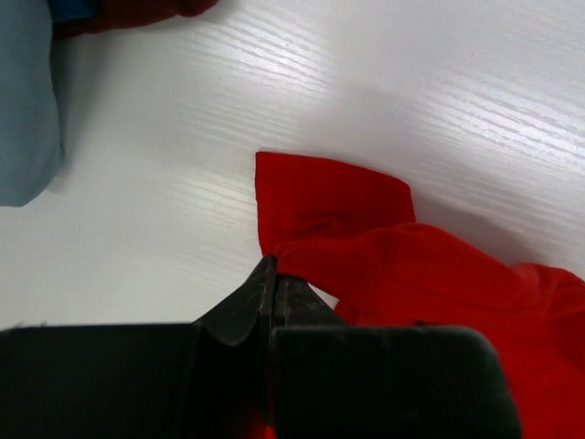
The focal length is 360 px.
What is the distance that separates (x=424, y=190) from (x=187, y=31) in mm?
135

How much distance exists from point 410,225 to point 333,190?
40mm

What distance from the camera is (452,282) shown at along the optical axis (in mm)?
151

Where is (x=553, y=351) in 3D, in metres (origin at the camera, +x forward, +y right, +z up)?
(0.189, 0.138, -0.068)

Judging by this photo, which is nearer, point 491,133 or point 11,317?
point 491,133

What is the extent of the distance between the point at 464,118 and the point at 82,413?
0.572ft

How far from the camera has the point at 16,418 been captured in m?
0.029

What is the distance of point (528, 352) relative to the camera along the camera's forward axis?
190 millimetres

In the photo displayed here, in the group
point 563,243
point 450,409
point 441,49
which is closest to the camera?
point 450,409

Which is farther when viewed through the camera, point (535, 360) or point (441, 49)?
point (535, 360)

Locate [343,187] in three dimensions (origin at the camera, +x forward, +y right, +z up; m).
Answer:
(0.174, 0.023, 0.018)

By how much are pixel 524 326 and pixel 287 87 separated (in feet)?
0.551

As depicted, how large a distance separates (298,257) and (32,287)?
0.205 m

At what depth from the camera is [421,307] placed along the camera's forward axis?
15.4 cm

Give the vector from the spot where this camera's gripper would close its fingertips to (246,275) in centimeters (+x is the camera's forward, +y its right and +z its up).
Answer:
(6.1, -2.3, -1.4)

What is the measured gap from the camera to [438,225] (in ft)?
0.600

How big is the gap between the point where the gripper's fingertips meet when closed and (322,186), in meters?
0.047

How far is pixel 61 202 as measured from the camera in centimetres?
20.8

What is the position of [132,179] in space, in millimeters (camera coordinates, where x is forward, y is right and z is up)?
(196, -89, 25)

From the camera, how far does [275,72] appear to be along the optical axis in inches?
6.46

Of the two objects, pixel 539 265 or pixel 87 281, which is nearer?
pixel 539 265

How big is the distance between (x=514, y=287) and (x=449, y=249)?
0.034m

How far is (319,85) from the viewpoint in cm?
16.4

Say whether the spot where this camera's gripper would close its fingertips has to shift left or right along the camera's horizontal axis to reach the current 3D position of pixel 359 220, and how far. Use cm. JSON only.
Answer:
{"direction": "right", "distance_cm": 3.8}

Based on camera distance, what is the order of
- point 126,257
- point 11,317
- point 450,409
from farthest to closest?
point 11,317 → point 126,257 → point 450,409

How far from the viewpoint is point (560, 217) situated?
0.172 meters

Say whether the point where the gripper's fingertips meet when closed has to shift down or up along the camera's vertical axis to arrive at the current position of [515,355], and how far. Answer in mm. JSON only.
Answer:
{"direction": "down", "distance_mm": 55}
